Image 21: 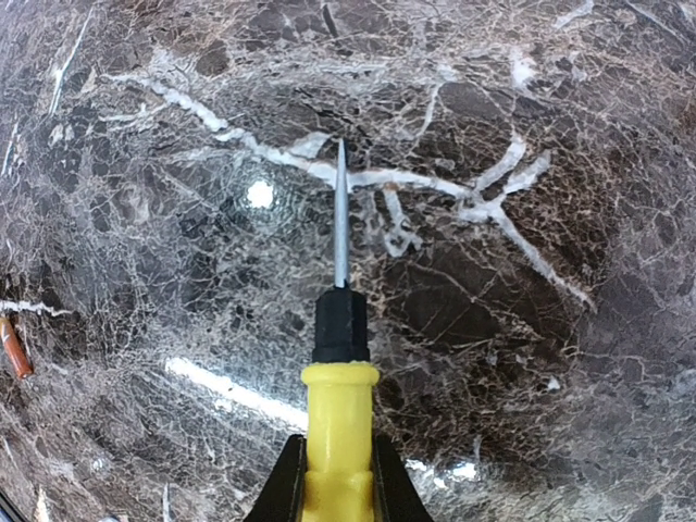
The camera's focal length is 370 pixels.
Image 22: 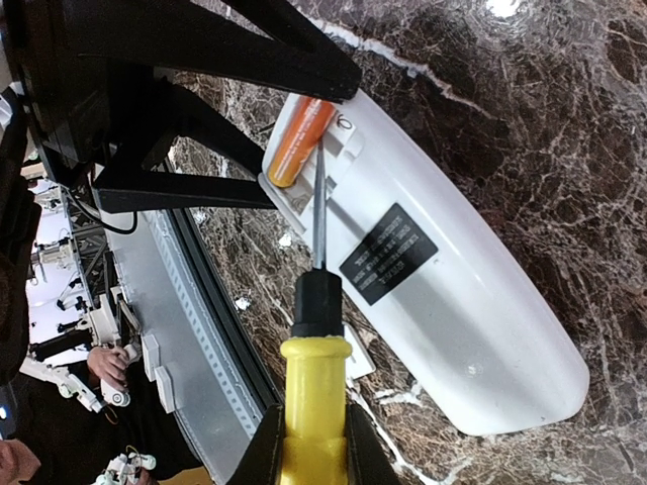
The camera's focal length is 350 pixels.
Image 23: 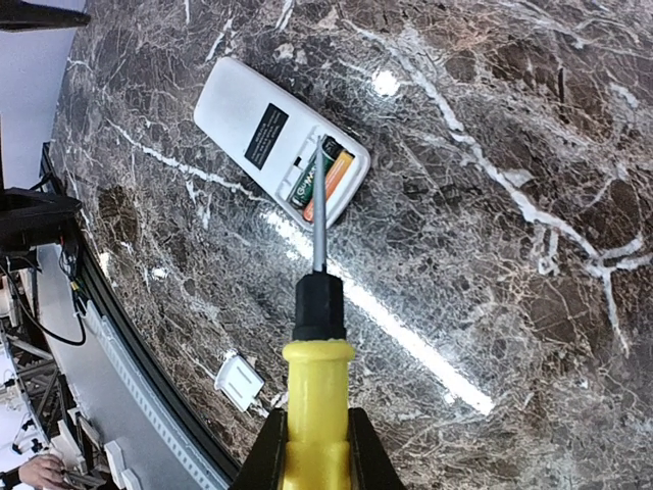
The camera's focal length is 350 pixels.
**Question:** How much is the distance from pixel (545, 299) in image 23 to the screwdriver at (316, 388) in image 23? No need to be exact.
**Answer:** Around 124 millimeters

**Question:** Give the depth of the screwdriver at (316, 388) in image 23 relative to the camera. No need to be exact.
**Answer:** Around 79 millimeters

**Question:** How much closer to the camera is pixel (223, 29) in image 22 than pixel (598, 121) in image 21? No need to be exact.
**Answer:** 24 millimeters

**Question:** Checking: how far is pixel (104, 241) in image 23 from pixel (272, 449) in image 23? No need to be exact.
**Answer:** Around 409 millimeters

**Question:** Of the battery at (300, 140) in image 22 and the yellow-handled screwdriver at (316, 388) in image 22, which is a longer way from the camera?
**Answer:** The battery

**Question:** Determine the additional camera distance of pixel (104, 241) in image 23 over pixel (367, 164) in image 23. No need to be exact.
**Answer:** Around 210 millimeters

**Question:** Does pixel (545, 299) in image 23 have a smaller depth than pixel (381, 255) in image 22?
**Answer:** No

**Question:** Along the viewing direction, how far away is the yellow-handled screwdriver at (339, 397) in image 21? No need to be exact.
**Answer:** Around 80 millimeters

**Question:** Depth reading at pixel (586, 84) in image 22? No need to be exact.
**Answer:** Around 76 millimeters

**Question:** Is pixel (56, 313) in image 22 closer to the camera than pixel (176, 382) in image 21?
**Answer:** No

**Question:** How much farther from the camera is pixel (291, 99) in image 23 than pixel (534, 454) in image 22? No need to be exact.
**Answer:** 70 millimeters

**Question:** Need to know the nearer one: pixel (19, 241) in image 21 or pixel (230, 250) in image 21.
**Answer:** Pixel (230, 250) in image 21

